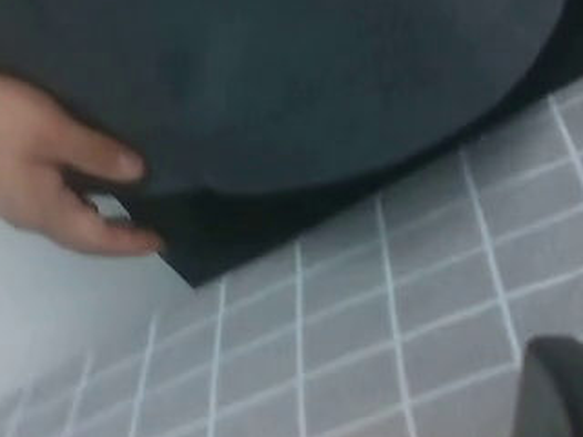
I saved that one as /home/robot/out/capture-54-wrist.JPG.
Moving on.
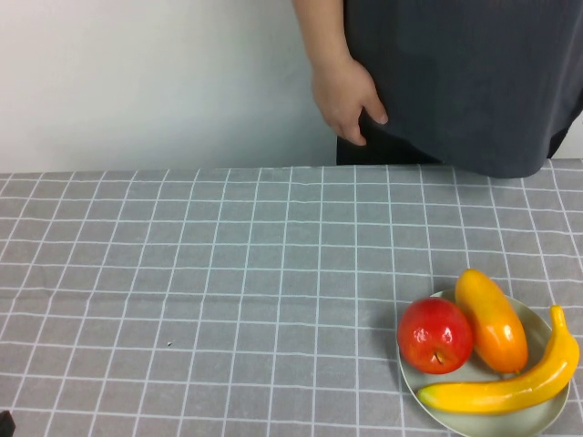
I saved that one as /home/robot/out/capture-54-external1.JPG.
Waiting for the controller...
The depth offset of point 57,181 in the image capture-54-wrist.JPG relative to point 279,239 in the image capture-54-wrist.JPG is -132 mm.
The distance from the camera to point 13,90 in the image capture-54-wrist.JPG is 499 mm.
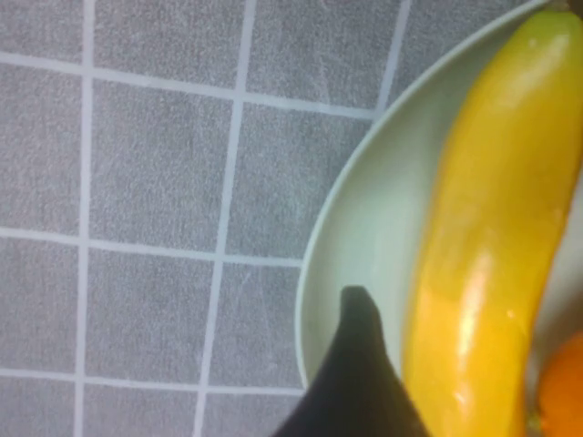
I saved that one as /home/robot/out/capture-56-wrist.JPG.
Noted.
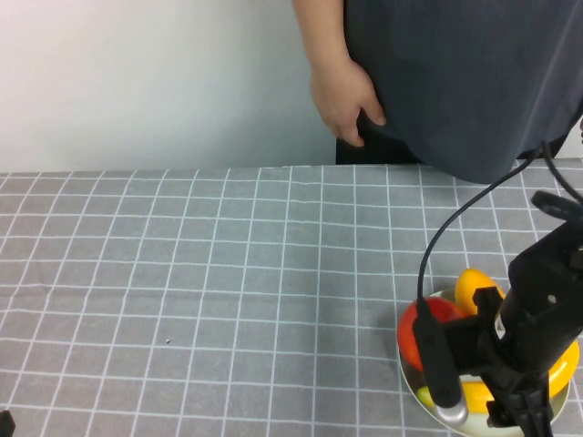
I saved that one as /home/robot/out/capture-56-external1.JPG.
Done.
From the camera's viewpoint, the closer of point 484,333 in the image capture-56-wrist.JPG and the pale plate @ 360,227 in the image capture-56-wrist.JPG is point 484,333 in the image capture-56-wrist.JPG.
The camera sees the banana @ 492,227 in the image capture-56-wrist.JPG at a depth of 142 mm.
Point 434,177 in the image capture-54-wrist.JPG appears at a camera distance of 608 mm.
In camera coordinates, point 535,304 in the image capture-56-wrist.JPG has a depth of 149 mm.
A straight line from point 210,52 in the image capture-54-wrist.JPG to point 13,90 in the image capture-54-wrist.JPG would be 93 mm long.
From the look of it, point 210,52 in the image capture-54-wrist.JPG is 503 mm from the camera.
